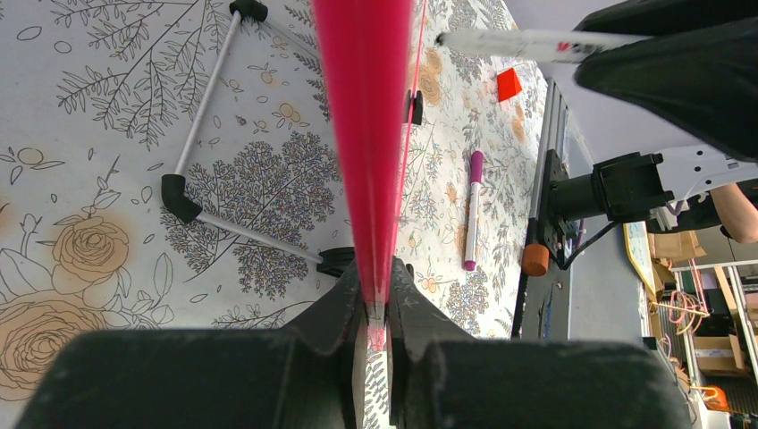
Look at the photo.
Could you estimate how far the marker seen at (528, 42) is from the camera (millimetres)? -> Maybe 127 mm.
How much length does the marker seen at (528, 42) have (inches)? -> It comes to about 2.3 in.
